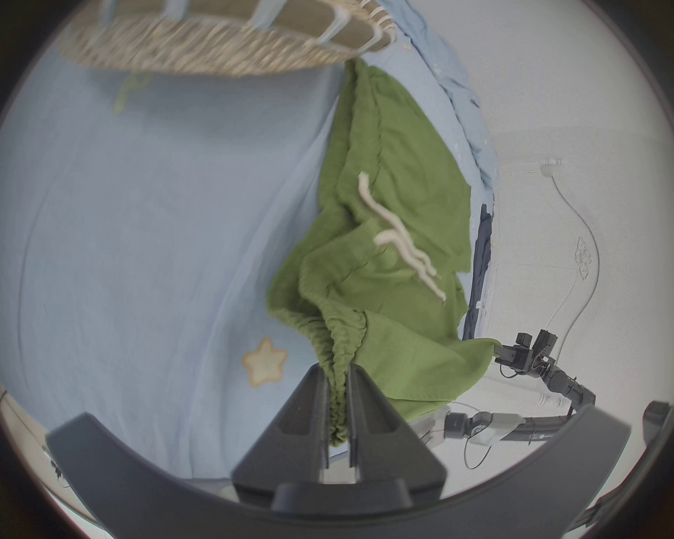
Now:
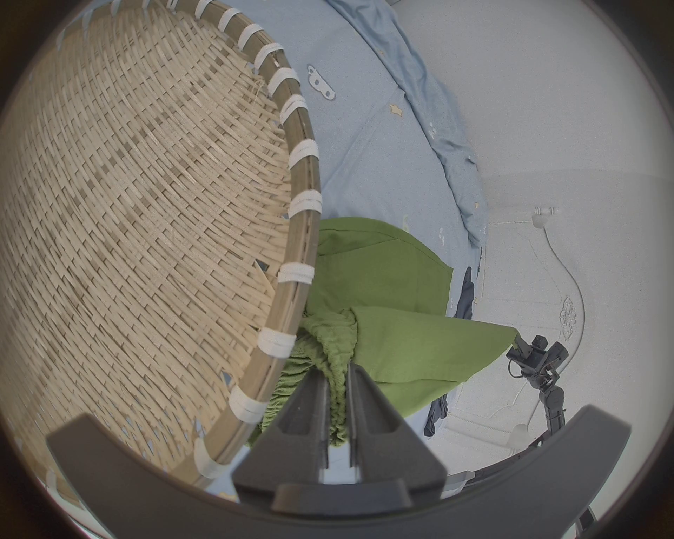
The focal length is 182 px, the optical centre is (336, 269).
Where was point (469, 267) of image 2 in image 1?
[484, 204]
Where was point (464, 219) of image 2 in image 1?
[474, 155]
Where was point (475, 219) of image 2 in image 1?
[485, 156]
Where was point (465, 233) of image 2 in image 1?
[477, 170]
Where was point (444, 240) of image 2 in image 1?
[459, 157]
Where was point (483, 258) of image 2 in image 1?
[497, 203]
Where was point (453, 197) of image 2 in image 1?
[463, 130]
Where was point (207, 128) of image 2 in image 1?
moved
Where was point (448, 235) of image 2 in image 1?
[462, 156]
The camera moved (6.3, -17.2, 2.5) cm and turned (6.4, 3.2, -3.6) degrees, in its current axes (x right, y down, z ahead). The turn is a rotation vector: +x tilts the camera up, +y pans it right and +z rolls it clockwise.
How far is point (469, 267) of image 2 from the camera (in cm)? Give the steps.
Same point in image 1: (484, 204)
Lens distortion: too large to triangulate
Estimated depth ≈ 69.0 cm
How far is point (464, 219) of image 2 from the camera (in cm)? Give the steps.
Same point in image 1: (474, 155)
Lens distortion: too large to triangulate
Estimated depth ≈ 61.0 cm
